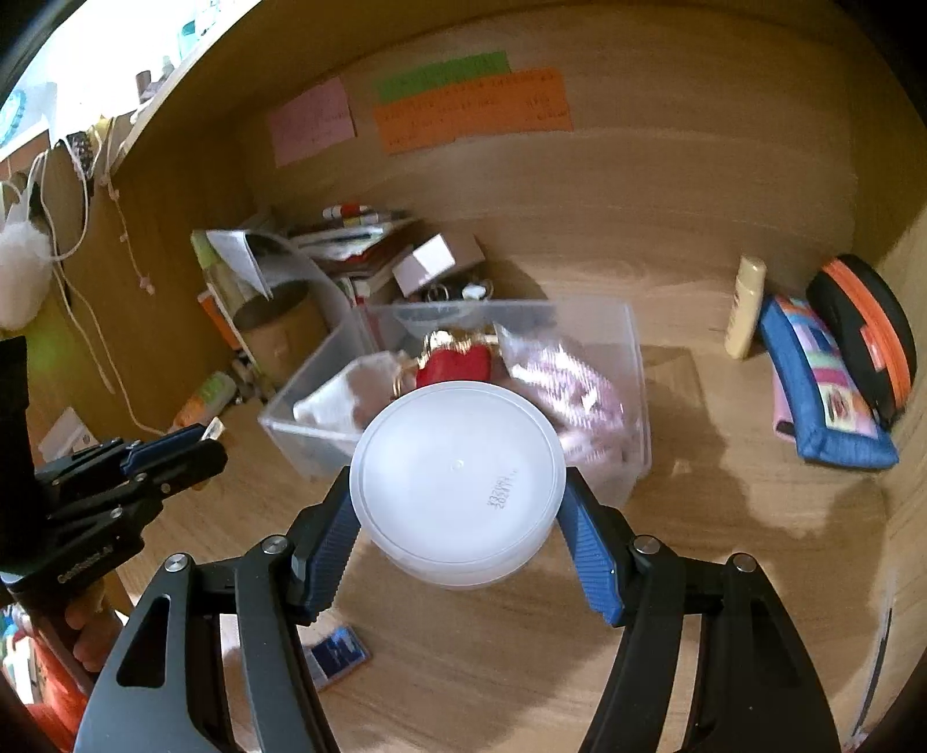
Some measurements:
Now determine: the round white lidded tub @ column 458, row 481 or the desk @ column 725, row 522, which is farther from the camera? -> the desk
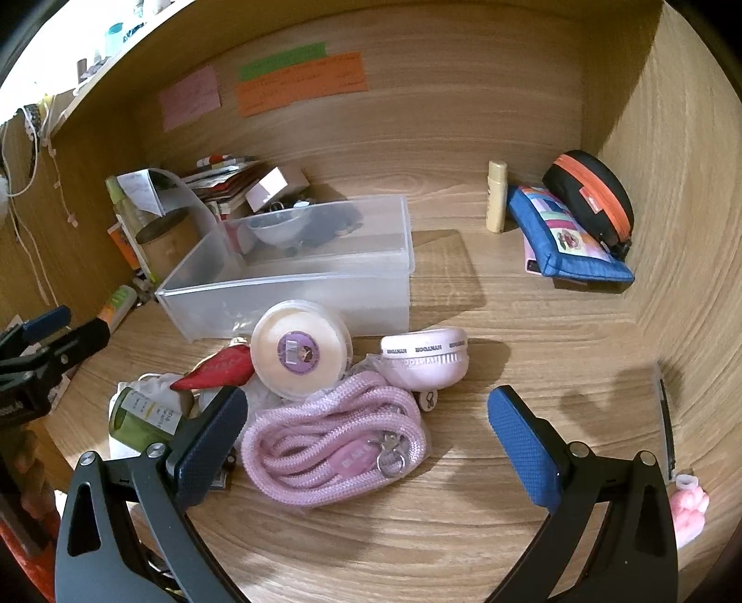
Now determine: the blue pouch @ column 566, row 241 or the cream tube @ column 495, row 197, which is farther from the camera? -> the cream tube
